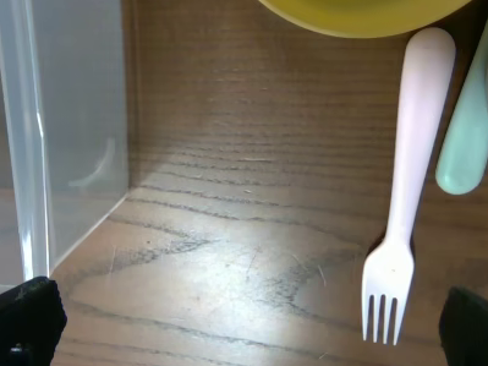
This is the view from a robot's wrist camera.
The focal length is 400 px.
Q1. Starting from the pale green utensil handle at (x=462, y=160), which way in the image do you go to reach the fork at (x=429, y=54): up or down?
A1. Up.

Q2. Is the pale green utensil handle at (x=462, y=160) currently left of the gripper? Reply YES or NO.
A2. NO.

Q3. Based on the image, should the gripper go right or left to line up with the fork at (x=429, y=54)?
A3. Right.

